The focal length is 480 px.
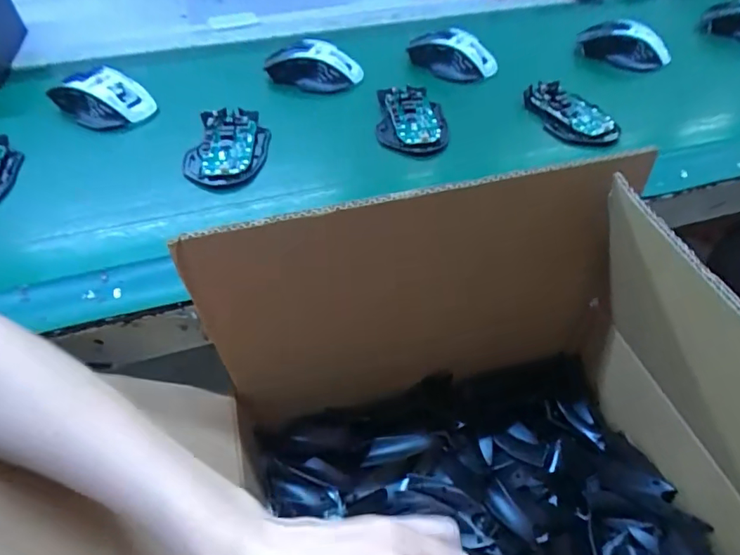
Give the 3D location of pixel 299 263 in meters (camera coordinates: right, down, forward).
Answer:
(-0.080, -0.016, 0.562)

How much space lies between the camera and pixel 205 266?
55.9cm

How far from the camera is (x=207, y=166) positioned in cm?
47.3

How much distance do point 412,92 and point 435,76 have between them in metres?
0.080

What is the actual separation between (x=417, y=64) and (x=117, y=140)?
351 mm

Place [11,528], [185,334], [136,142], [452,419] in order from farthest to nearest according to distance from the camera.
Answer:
[136,142] → [452,419] → [185,334] → [11,528]

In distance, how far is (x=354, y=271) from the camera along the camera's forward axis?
566 millimetres

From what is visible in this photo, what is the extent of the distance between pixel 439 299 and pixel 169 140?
0.350 m

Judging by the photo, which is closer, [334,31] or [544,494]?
[544,494]

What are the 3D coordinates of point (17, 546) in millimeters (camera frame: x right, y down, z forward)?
(-177, 136, 255)

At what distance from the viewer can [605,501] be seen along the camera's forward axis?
412mm

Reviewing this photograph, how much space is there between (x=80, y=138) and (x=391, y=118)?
1.120 ft

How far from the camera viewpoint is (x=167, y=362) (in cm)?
39.2

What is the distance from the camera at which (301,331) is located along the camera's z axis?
628 millimetres

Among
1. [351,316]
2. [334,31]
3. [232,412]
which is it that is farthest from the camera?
[334,31]

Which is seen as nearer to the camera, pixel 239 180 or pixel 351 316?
pixel 239 180

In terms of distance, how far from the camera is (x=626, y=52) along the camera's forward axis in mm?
564

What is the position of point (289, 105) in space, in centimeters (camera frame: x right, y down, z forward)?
(-9.4, -20.5, 58.0)

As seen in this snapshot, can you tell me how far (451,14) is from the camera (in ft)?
2.301

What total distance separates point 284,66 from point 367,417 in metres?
0.417

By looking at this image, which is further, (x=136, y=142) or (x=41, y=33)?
(x=41, y=33)

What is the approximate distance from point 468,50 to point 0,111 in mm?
552

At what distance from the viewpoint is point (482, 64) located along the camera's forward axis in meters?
0.560
